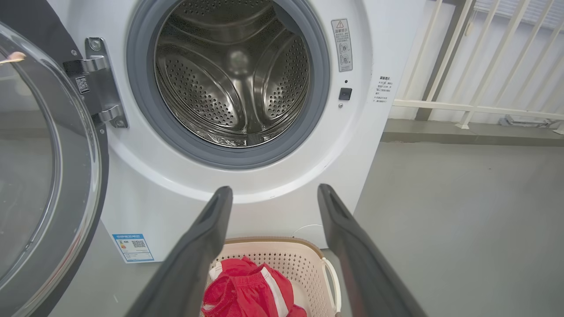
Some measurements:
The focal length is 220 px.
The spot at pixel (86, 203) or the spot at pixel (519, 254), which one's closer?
spot at pixel (86, 203)
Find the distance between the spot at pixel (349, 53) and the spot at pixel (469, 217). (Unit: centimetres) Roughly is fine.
93
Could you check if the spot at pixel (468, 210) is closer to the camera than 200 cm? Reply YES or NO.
YES
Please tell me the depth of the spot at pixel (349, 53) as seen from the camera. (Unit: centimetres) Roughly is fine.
36
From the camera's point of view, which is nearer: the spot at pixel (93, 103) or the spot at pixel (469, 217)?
spot at pixel (93, 103)
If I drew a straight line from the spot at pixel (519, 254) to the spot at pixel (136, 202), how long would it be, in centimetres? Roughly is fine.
124
